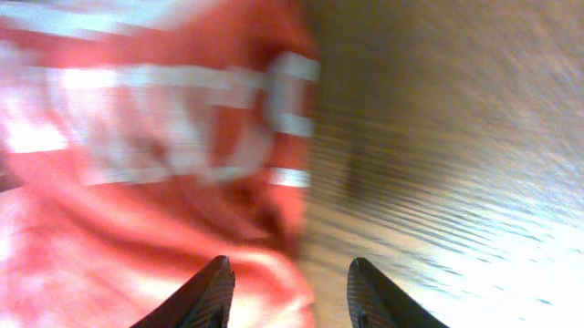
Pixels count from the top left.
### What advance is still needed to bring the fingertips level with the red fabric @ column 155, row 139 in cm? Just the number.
6.2

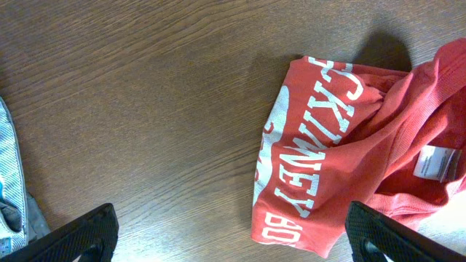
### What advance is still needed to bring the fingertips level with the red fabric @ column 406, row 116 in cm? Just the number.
12.6

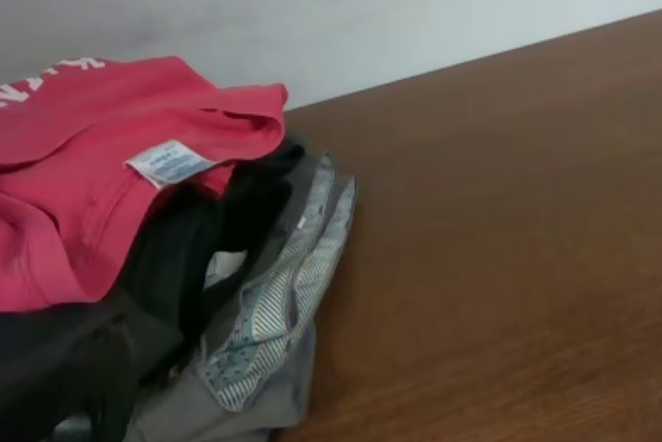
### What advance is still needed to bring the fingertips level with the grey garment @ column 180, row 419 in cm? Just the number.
8.8

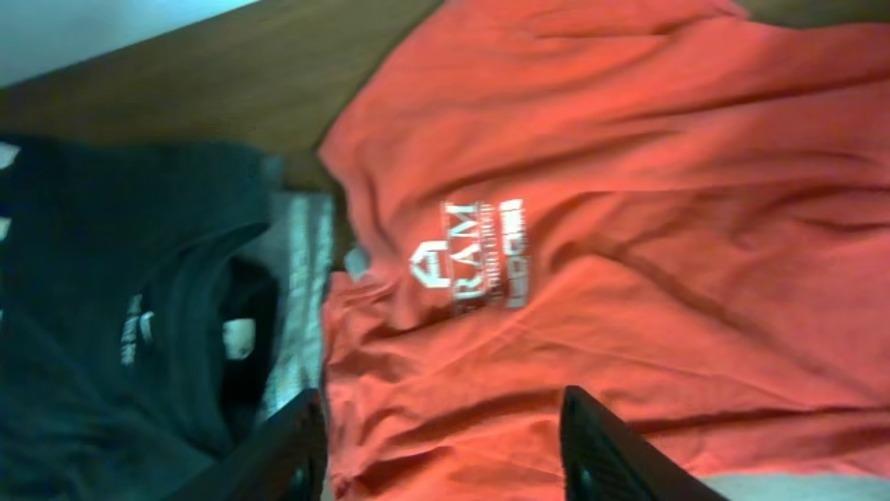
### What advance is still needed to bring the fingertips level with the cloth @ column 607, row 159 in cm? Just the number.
29.1

